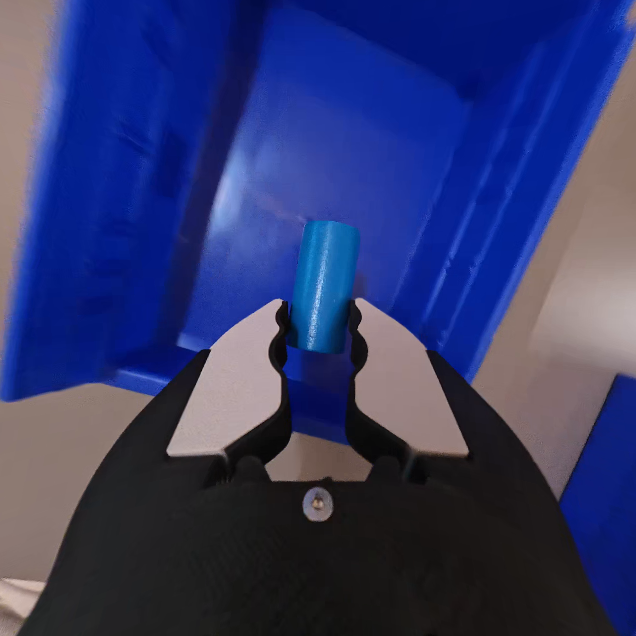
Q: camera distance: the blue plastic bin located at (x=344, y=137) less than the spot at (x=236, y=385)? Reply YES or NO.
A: NO
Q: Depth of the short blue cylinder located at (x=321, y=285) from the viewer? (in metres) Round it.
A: 0.12 metres
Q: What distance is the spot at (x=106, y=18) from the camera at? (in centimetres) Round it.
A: 11 centimetres
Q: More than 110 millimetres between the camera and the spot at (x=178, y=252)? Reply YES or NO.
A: YES
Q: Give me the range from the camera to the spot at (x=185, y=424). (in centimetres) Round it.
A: 7 centimetres
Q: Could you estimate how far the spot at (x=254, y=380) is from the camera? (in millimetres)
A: 81 millimetres
